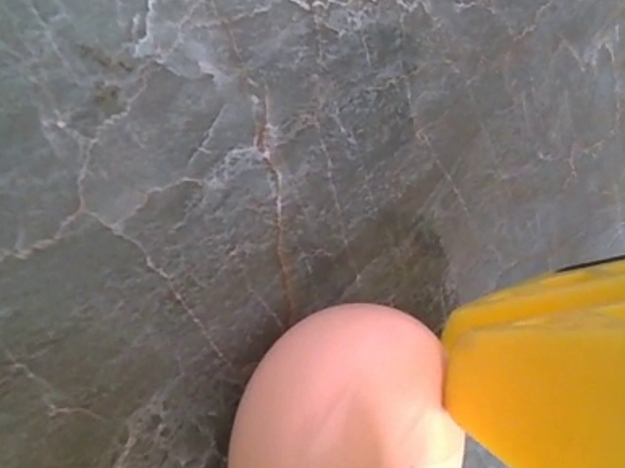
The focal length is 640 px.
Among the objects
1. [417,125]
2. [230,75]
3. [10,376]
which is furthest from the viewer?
[417,125]

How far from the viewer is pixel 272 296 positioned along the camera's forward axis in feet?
0.350

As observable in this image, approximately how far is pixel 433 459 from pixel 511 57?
97 mm

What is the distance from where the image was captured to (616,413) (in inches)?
3.39

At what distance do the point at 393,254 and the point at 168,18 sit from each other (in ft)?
0.205

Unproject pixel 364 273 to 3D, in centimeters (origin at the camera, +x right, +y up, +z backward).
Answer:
(1.0, -0.8, -12.2)

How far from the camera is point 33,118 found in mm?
78

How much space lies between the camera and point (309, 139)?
110 millimetres

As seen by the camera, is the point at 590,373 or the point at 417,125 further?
the point at 417,125

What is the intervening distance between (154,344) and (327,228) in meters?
0.039

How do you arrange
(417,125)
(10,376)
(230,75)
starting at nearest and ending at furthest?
(10,376) → (230,75) → (417,125)

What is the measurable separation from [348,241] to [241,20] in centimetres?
4.3

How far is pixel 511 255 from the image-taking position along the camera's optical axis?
16.0 centimetres

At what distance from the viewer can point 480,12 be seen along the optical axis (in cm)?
14.4

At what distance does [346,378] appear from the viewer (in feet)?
0.310

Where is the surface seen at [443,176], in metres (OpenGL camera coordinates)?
(0.028, 0.012, -0.138)

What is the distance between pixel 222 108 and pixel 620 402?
7.1 cm

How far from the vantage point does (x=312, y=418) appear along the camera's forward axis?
0.091 metres

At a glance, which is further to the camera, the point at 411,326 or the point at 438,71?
the point at 438,71

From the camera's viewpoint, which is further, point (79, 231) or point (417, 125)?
point (417, 125)

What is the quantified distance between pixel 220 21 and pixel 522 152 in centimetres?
9.2

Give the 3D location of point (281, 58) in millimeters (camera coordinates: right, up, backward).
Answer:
(-5, 28, -105)

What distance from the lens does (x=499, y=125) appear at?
0.499 ft
